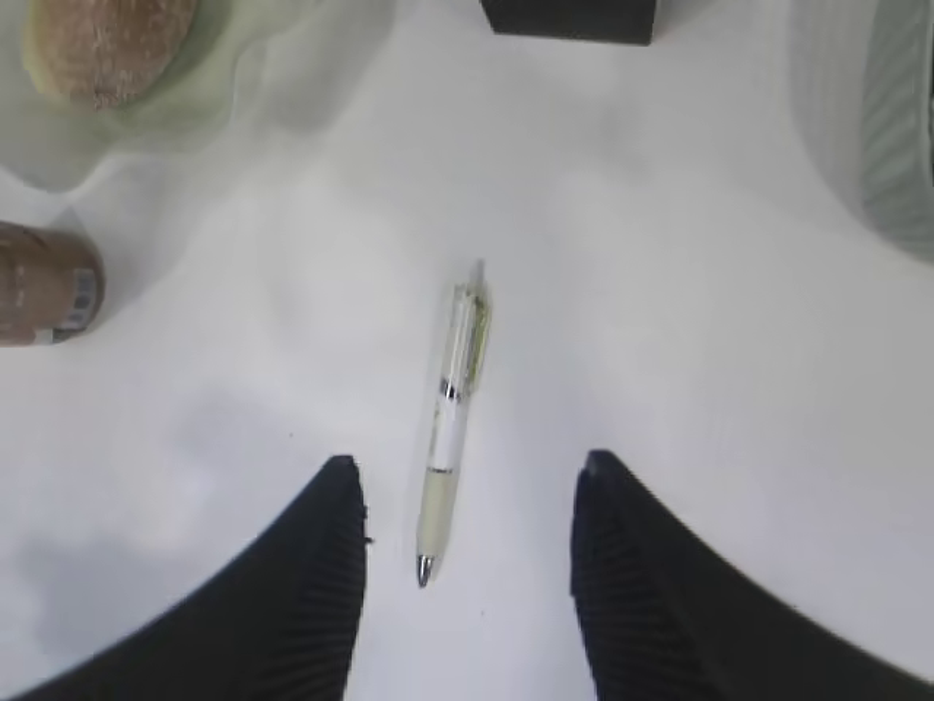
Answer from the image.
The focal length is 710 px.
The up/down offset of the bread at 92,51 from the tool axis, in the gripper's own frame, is 5.1 centimeters up.
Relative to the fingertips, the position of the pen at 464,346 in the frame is higher.
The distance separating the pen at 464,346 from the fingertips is 19.9 centimeters.
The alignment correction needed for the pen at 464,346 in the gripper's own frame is 0.4 centimeters right and 6.9 centimeters down.
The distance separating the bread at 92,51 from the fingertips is 28.6 centimeters.
